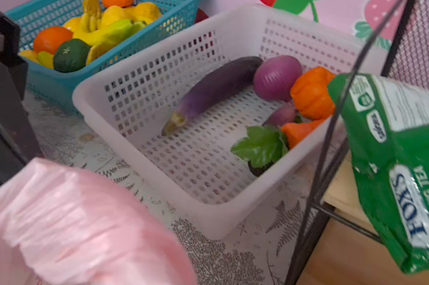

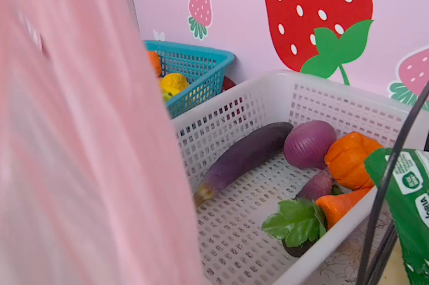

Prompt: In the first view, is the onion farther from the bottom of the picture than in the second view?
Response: yes

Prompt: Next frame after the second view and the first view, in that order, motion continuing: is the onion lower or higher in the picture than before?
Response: higher

